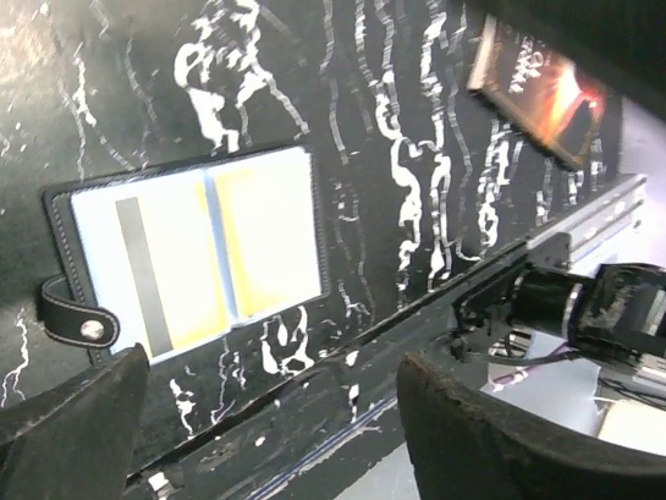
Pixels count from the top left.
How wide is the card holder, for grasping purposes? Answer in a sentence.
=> To grasp the card holder, the gripper must open about 10.0 centimetres.
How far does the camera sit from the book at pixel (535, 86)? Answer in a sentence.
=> Looking through the camera, the book at pixel (535, 86) is about 41.3 centimetres away.
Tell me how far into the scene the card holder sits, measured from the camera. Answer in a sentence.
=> The z-distance from the camera to the card holder is 25.6 centimetres.
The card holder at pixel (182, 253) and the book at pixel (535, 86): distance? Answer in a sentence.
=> The card holder at pixel (182, 253) and the book at pixel (535, 86) sit about 35.6 centimetres from each other.
